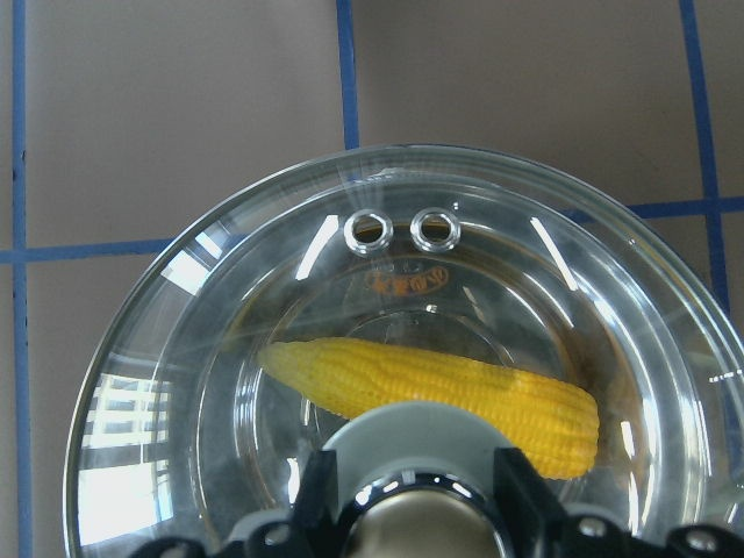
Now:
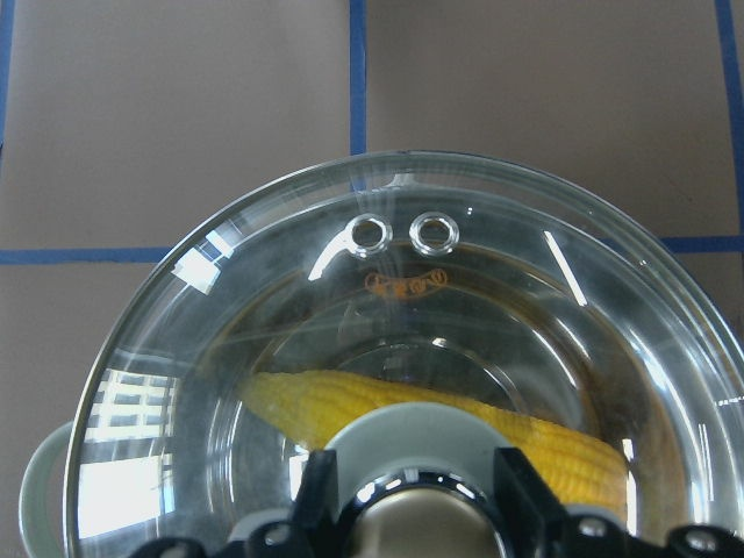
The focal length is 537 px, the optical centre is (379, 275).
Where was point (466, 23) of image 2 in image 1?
[446, 15]
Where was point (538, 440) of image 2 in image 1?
[520, 386]
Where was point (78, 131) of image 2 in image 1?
[93, 135]
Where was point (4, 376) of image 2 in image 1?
[43, 361]
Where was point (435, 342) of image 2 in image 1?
[431, 309]
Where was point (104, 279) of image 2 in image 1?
[127, 270]
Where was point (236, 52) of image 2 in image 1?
[234, 54]
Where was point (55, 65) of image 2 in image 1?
[67, 74]
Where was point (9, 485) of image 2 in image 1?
[56, 458]
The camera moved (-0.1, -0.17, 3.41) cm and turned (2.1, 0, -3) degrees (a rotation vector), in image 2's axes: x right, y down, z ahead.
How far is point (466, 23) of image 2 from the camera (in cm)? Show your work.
Match in image 1: (446, 15)
Lens distortion: small
With the camera's turn undone = (446, 15) rotated by (-2.1, 0, 3) degrees = (458, 43)
Disparity in y = 43 - 23 = 20 px
Pixels from centre = 43 - 275 = -232 px
Depth = (focal length * move down - pixels from centre * move ahead) / disparity = (537 * (-0.17) - (-232) * 3.41) / 20 = (-91.29 - (-791.12)) / 20 = 699.83 / 20 = 35.0 cm
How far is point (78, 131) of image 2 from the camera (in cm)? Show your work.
Match in image 1: (93, 135)
Lens distortion: small
With the camera's turn undone = (93, 135) rotated by (-2.1, 0, 3) degrees = (103, 141)
Disparity in x = 103 - 78 = 25 px
Pixels from centre = 103 - 379 = -276 px
Depth = (focal length * move right - pixels from centre * move ahead) / disparity = (537 * (-0.1) - (-276) * 3.41) / 25 = (-53.7 - (-941.16)) / 25 = 887.46 / 25 = 35.5 cm
